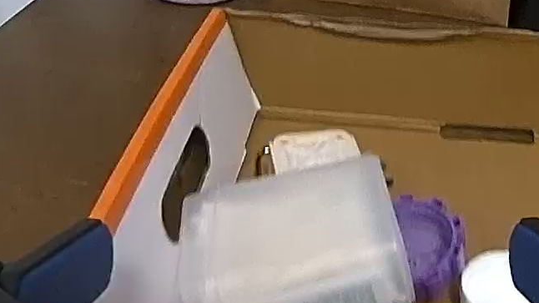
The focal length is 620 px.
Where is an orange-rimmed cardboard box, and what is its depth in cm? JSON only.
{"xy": [509, 125], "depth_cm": 36.9}
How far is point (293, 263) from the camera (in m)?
0.21
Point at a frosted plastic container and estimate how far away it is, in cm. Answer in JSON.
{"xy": [291, 253], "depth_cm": 21.7}
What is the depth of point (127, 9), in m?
0.52
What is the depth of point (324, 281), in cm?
21.0
